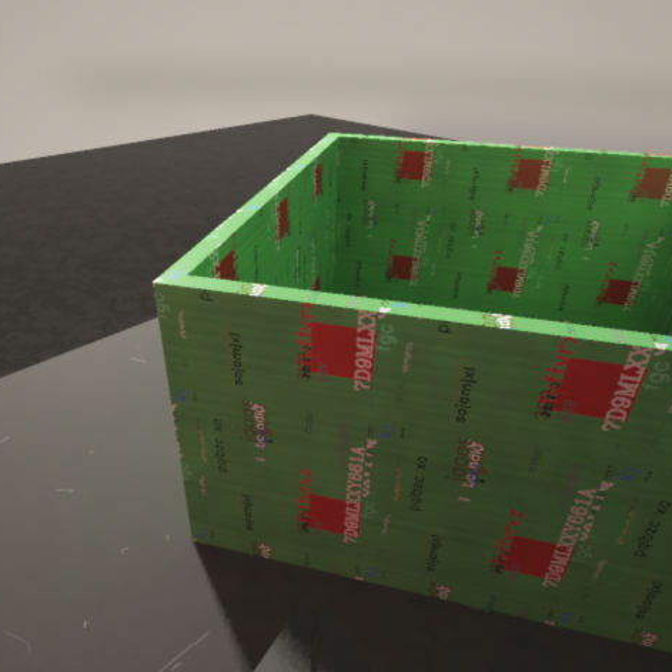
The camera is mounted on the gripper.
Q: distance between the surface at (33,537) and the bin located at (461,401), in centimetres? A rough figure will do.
13 centimetres
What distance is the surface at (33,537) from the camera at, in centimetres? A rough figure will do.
16 centimetres
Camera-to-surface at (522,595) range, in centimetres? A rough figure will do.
14 centimetres
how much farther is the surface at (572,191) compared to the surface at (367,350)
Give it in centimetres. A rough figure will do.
13 centimetres
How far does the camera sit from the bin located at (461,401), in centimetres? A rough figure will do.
12 centimetres
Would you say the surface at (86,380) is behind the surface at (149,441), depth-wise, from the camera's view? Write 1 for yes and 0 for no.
1
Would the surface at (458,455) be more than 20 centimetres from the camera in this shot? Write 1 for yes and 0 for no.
0
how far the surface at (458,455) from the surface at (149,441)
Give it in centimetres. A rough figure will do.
12 centimetres
